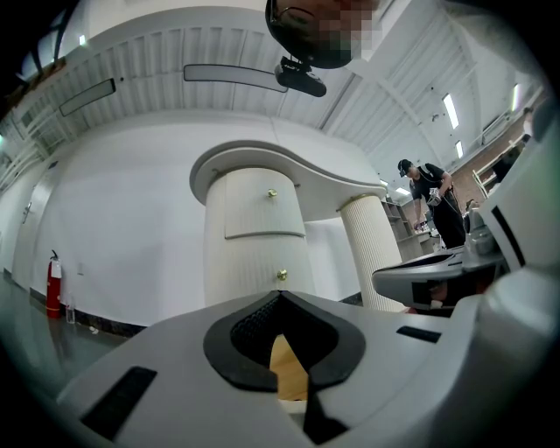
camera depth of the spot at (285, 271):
305 millimeters.
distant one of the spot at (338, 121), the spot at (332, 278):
The spot at (338, 121).
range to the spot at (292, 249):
356 millimeters.
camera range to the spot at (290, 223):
373 millimeters.
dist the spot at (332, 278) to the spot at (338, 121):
2333 millimeters.
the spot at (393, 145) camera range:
2343 millimeters.
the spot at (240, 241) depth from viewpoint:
322 millimeters.
